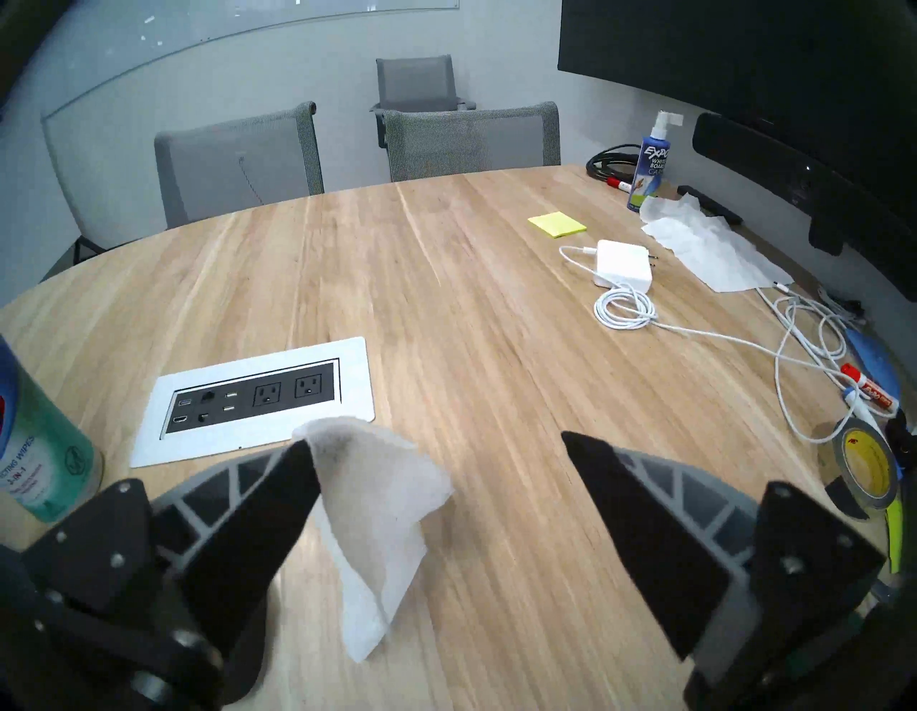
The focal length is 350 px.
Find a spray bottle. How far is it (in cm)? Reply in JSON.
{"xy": [654, 151], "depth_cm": 57.7}
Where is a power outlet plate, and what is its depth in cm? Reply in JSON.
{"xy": [202, 411], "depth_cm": 32.8}
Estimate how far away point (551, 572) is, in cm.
22.9
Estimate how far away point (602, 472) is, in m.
0.087
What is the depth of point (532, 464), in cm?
28.8
